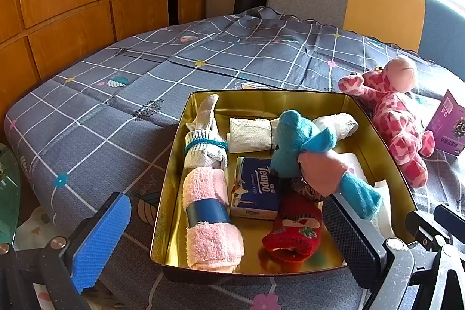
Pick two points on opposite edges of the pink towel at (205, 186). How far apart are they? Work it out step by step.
Real size ≈ 4.7 cm
Endpoints: (182, 189), (226, 185)
Size in the image = sqrt((226 - 182)^2 + (189 - 185)^2) = 44 px
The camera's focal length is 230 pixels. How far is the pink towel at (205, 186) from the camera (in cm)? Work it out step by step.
Distance = focal length * real size / size in the image = 230 * 4.7 / 44 = 24.6 cm
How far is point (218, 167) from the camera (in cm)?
28.3
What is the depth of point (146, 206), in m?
0.258
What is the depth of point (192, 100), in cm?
36.9
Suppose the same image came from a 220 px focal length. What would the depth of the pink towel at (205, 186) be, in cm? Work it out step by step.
Distance = focal length * real size / size in the image = 220 * 4.7 / 44 = 23.5 cm
